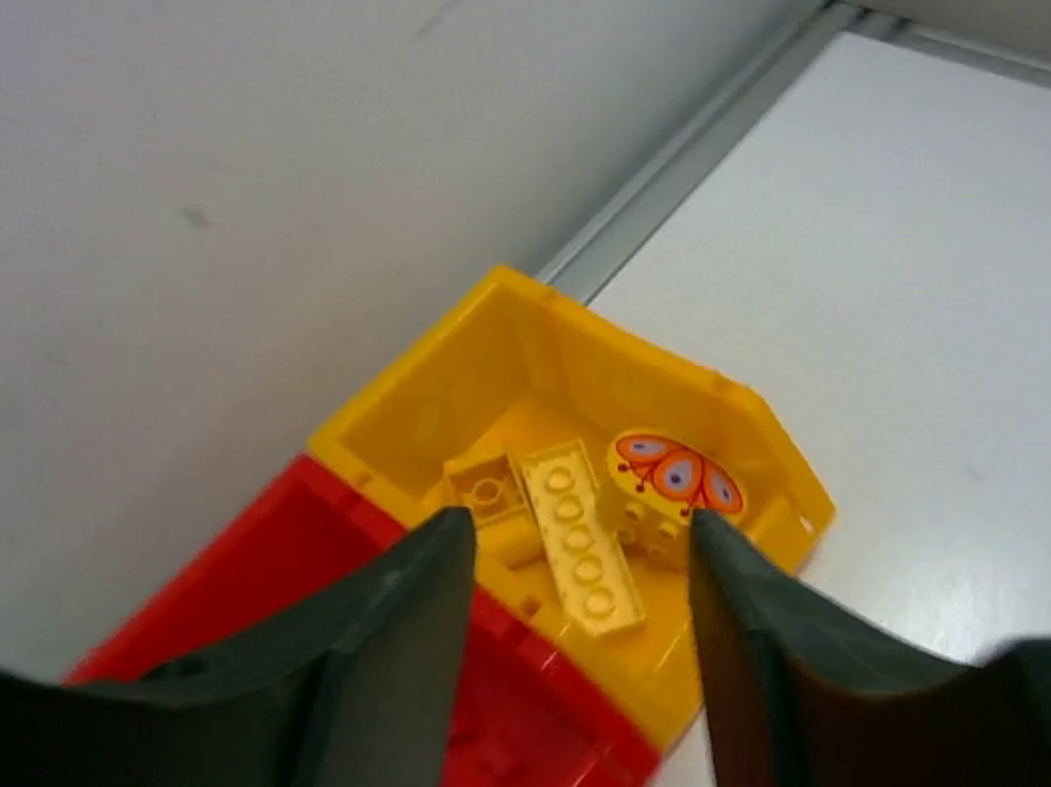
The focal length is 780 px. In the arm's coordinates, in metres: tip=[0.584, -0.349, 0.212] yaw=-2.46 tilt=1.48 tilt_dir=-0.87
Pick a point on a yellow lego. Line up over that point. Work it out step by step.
Yellow lego: at (599, 597)
Spot straight below the gripper: (667, 722)
Offset right in the image ≈ -0.030 m
Offset up in the image ≈ 0.059 m
Image right, in the arm's axes = (cos(yaw), sin(yaw)) = (cos(-2.46), sin(-2.46)) = (-0.777, -0.630)
Image up, in the arm's axes = (-sin(yaw), cos(yaw)) = (0.630, -0.777)
Move = offset right * image right + offset up * image up = -0.030 * (-0.777, -0.630) + 0.059 * (0.630, -0.777) = (0.060, -0.027) m
Target = tip + move = (0.584, -0.349) + (0.060, -0.027) = (0.644, -0.376) m
Length of the move = sqrt(0.060^2 + (-0.027)^2) = 0.066 m
Lined up to begin with (within 0.02 m)? 0.066 >= 0.02, so no
